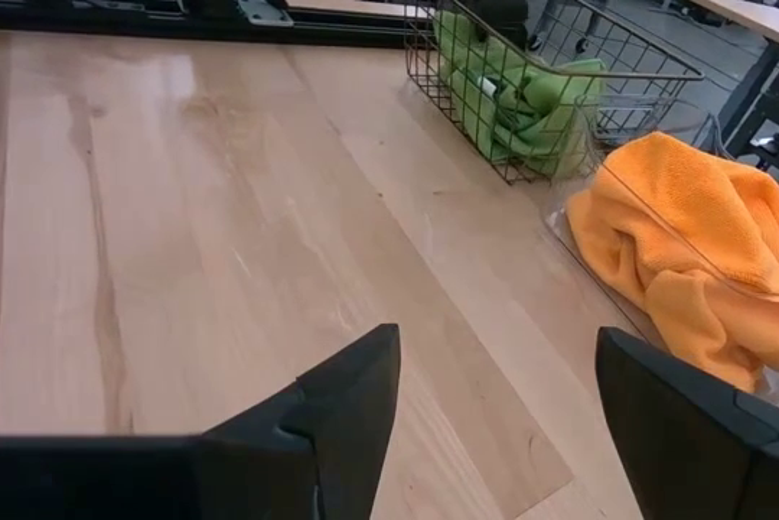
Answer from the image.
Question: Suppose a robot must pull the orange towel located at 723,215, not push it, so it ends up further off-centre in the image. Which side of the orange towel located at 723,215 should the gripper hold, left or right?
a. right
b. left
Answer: a

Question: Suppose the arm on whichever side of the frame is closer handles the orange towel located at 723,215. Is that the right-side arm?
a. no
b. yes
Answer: b

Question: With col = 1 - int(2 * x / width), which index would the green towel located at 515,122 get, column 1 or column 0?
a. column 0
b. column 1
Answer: a

